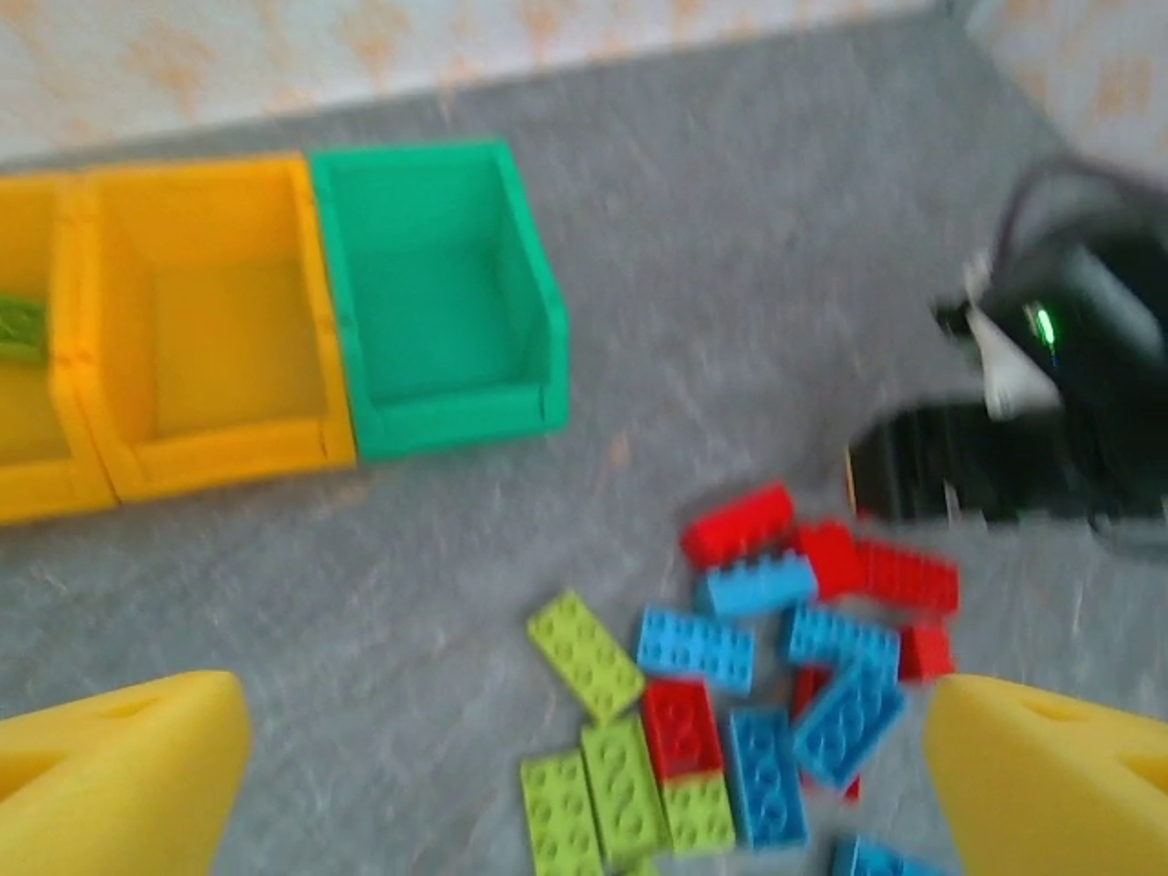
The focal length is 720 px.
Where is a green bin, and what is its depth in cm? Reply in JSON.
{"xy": [438, 292], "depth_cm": 48.3}
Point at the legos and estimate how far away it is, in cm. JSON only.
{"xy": [694, 648], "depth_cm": 38.9}
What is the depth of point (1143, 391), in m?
0.261
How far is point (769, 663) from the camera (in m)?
0.411
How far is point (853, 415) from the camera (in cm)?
49.7
